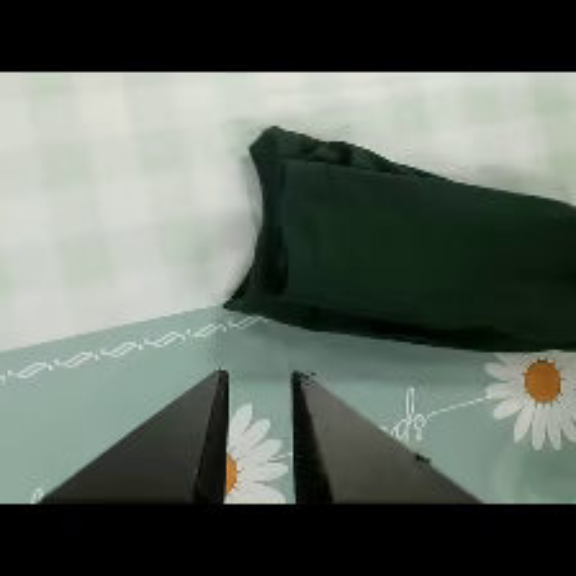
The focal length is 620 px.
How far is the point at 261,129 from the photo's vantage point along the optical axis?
21.06 inches

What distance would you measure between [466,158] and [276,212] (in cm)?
19.7

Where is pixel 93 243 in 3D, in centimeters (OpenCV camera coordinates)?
(-13.8, -4.4, 48.8)

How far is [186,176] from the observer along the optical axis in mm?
514

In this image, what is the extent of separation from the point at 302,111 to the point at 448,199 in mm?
152

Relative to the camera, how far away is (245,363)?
503 mm

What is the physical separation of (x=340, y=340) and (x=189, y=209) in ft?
0.551

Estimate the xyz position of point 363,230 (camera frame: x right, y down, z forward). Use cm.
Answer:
(8.3, -5.9, 53.6)

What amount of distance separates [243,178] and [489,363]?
10.82 inches

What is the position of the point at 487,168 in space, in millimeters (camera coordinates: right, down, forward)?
(206, -122, 582)

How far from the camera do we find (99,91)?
1.665ft

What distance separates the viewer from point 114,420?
473 mm

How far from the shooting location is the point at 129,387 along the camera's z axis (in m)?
0.479

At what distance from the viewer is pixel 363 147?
55.5 centimetres

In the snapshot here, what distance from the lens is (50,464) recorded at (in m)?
0.458

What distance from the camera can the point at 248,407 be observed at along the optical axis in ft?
1.632

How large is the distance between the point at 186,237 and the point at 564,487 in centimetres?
40.1
